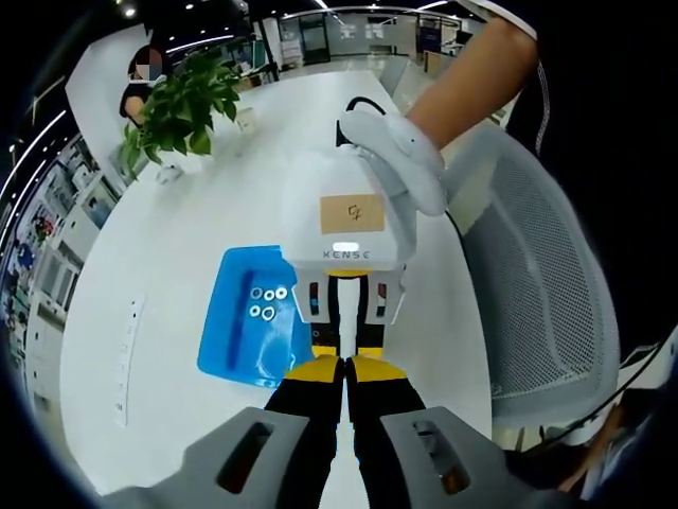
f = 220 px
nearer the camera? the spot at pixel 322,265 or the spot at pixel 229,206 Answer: The spot at pixel 322,265.
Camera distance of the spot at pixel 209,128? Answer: 42.3 centimetres.
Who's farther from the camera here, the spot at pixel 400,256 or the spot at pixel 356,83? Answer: The spot at pixel 356,83.
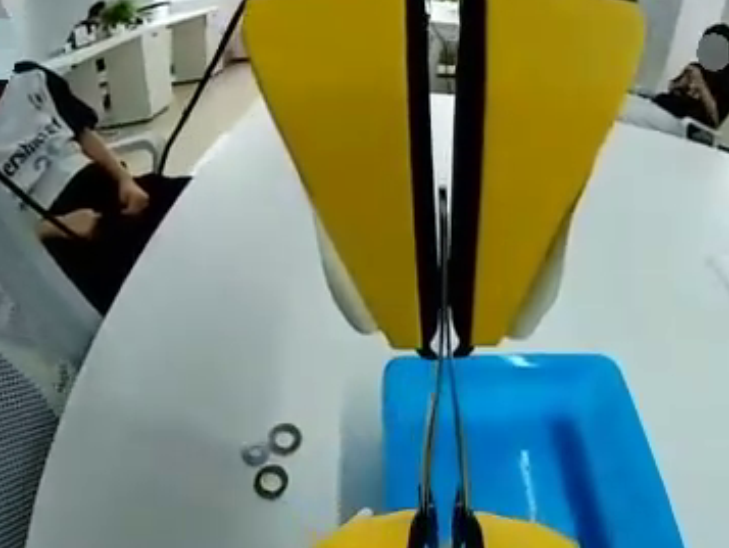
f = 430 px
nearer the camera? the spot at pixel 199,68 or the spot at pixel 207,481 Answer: The spot at pixel 207,481.
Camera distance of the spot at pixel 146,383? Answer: 25.2 centimetres.
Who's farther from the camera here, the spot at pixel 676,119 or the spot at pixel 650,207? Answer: The spot at pixel 676,119.
